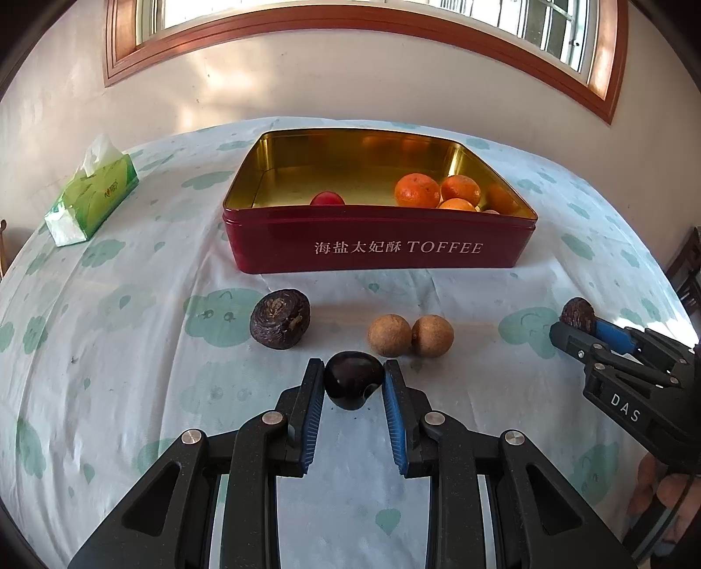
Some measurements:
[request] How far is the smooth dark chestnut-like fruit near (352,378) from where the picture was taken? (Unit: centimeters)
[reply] 10.9 cm.
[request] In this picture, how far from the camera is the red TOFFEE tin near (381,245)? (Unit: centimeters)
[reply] 17.3 cm.
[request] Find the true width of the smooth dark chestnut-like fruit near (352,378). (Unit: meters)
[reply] 0.024 m.
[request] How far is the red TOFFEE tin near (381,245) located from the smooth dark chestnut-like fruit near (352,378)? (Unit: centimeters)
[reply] 9.5 cm.
